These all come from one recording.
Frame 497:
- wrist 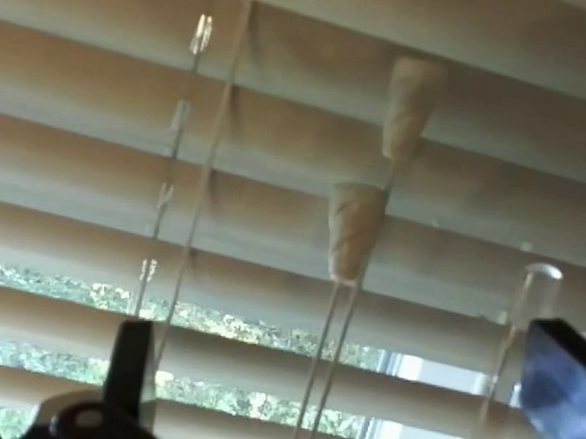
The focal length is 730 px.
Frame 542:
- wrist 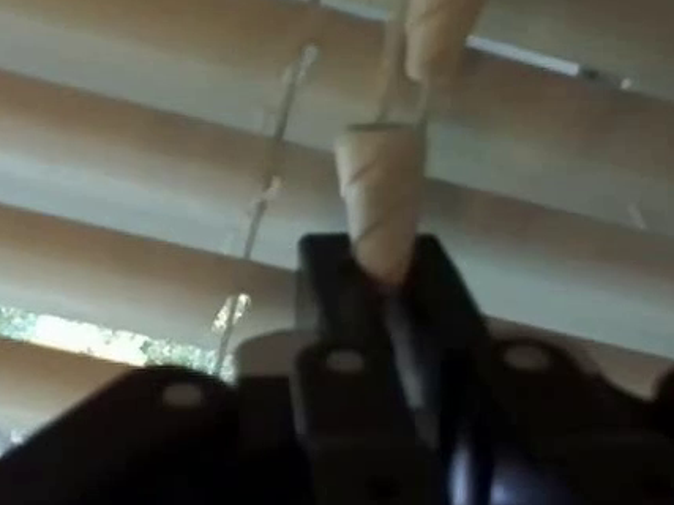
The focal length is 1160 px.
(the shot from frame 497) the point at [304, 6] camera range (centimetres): 17.5
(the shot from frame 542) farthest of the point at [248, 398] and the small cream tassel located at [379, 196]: small cream tassel located at [379, 196]
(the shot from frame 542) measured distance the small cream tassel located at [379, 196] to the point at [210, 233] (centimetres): 3.0
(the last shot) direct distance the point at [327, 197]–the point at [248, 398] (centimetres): 5.5
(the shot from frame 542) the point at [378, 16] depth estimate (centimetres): 17.0
